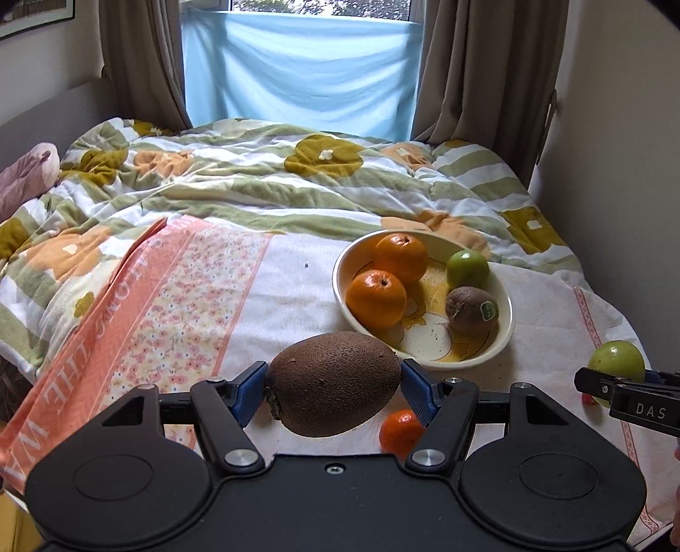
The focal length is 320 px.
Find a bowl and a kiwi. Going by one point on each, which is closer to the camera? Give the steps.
Bowl: at (423, 336), depth ≈ 30.6 cm
Kiwi: at (329, 382), depth ≈ 12.1 cm
Compare the depths: 12.1 < 30.6
Answer: kiwi
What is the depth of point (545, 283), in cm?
39.4
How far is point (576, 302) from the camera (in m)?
0.36
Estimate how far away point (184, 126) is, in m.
1.30
